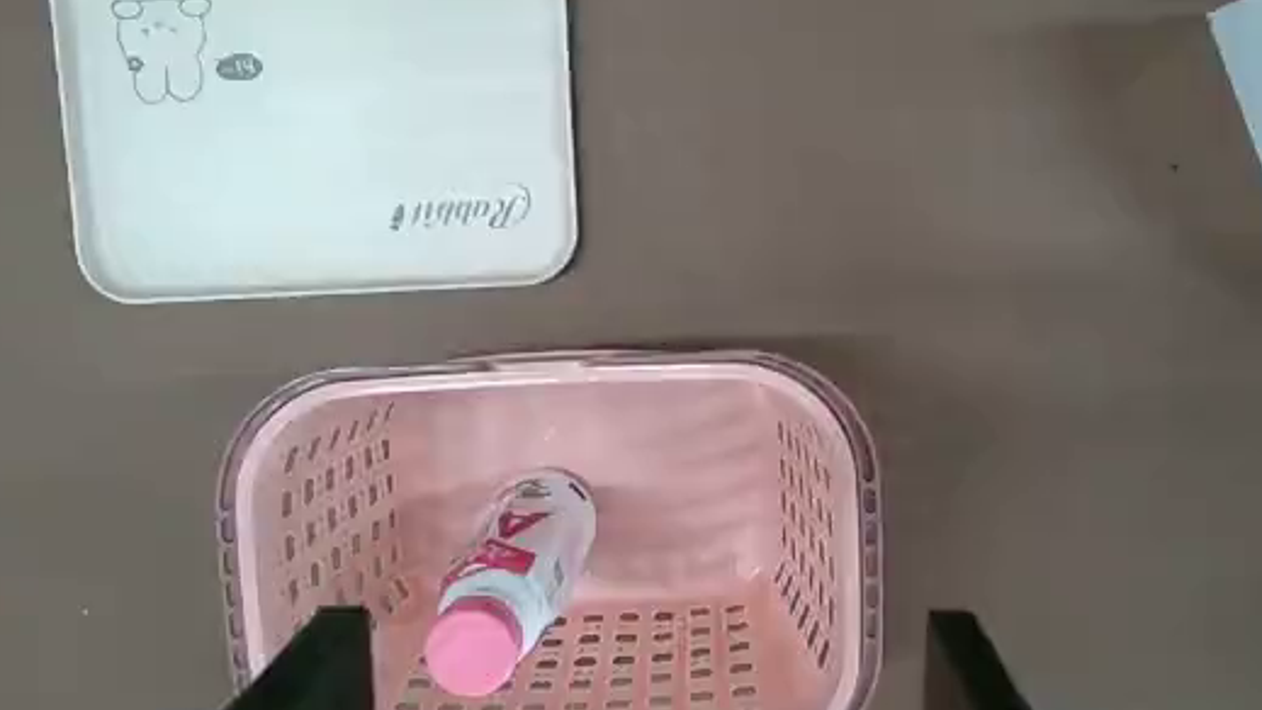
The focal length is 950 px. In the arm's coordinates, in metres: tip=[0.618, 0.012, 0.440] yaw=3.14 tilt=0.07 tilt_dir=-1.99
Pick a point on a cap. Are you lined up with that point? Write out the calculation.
Cap: at (475, 638)
Going straight down, the gripper lands at: (682, 356)
Error right in the image ≈ -0.086 m
Error up in the image ≈ -0.099 m
Image right, in the arm's axes = (cos(yaw), sin(yaw)) = (cos(3.14), sin(3.14)) = (-1.000, 0.002)
Image up, in the arm's axes = (-sin(yaw), cos(yaw)) = (-0.002, -1.000)
Move = error right * image right + error up * image up = -0.086 * (-1.000, 0.002) + (-0.099) * (-0.002, -1.000) = (0.086, 0.099) m
Goal = tip + move = (0.618, 0.012) + (0.086, 0.099) = (0.704, 0.111) m
Length of the move = sqrt(0.086^2 + 0.099^2) = 0.131 m
Lined up (within 0.02 m)? 0.131 >= 0.02, so no
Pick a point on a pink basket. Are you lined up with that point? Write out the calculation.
Pink basket: at (713, 645)
Going straight down, the gripper lands at: (682, 356)
Error right in the image ≈ 0.017 m
Error up in the image ≈ -0.161 m
Image right, in the arm's axes = (cos(yaw), sin(yaw)) = (cos(3.14), sin(3.14)) = (-1.000, 0.002)
Image up, in the arm's axes = (-sin(yaw), cos(yaw)) = (-0.002, -1.000)
Move = error right * image right + error up * image up = 0.017 * (-1.000, 0.002) + (-0.161) * (-0.002, -1.000) = (-0.017, 0.161) m
Goal = tip + move = (0.618, 0.012) + (-0.017, 0.161) = (0.601, 0.173) m
Length of the move = sqrt((-0.017)^2 + 0.161^2) = 0.162 m
Lined up (within 0.02 m)? 0.162 >= 0.02, so no
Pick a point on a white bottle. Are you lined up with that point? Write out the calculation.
White bottle: at (509, 584)
Going straight down, the gripper lands at: (682, 356)
Error right in the image ≈ -0.077 m
Error up in the image ≈ -0.086 m
Image right, in the arm's axes = (cos(yaw), sin(yaw)) = (cos(3.14), sin(3.14)) = (-1.000, 0.002)
Image up, in the arm's axes = (-sin(yaw), cos(yaw)) = (-0.002, -1.000)
Move = error right * image right + error up * image up = -0.077 * (-1.000, 0.002) + (-0.086) * (-0.002, -1.000) = (0.077, 0.086) m
Goal = tip + move = (0.618, 0.012) + (0.077, 0.086) = (0.695, 0.098) m
Length of the move = sqrt(0.077^2 + 0.086^2) = 0.115 m
Lined up (within 0.02 m)? 0.115 >= 0.02, so no
